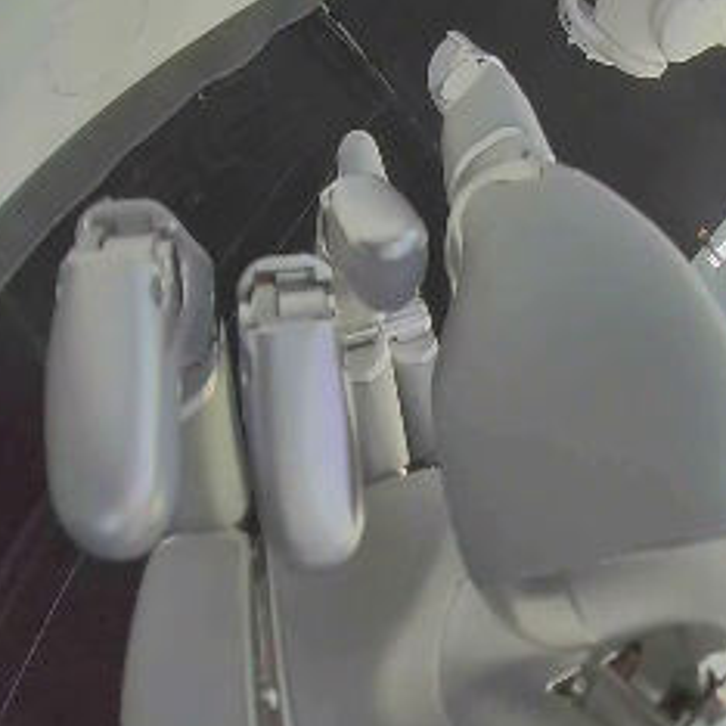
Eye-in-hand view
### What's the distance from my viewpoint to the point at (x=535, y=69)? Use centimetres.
89 cm

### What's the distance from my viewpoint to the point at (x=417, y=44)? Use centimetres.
97 cm

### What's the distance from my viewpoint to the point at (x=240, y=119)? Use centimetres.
93 cm

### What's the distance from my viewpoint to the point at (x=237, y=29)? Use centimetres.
31 cm

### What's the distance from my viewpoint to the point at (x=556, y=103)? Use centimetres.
91 cm

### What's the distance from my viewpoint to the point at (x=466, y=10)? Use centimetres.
88 cm

